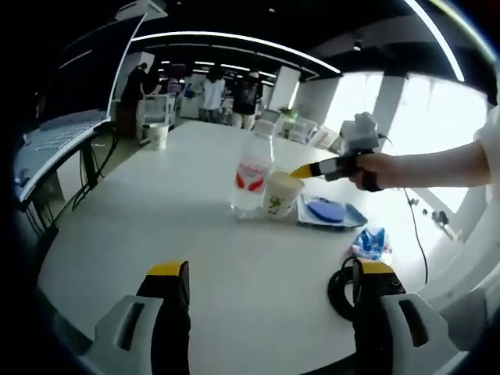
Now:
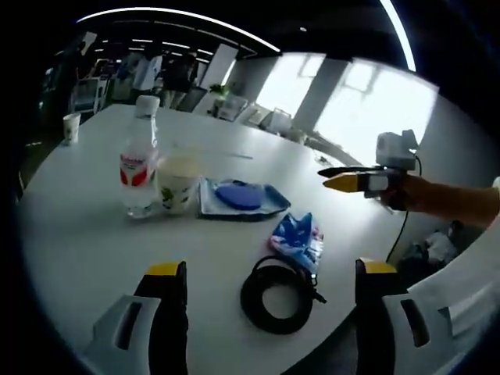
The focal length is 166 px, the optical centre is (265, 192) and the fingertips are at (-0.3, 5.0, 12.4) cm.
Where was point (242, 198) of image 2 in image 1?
[328, 212]
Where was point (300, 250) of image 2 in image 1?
[374, 258]
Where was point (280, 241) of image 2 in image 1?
[359, 249]
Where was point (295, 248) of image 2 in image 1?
[370, 256]
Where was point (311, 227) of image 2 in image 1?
[383, 241]
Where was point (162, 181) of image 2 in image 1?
[271, 191]
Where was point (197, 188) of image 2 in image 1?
[295, 200]
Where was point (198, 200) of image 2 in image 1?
[296, 210]
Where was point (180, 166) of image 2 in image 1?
[290, 180]
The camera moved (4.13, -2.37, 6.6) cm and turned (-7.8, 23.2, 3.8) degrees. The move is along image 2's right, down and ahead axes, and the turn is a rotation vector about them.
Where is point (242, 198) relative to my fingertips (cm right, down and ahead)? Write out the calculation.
Same point in image 1: (328, 212)
Lens distortion: too large to triangulate
Depth ≈ 35.7 cm
Right of the camera ≈ -5.0 cm
Down from the camera ≈ 1.1 cm
From the fingertips = (right, down, depth) - fingertips = (-5.0, 1.1, 35.7) - (-0.3, 5.0, 12.4) = (-4.7, -3.9, 23.3) cm
Would closing now pinch that exact spot? no
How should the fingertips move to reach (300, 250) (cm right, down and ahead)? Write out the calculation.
Same point in image 1: (374, 258)
Lens distortion: too large to triangulate
Depth ≈ 25.8 cm
Right of the camera ≈ 5.7 cm
Down from the camera ≈ 9.5 cm
From the fingertips = (right, down, depth) - fingertips = (5.7, 9.5, 25.8) - (-0.3, 5.0, 12.4) = (6.0, 4.5, 13.4) cm
Would closing now pinch that exact spot? no
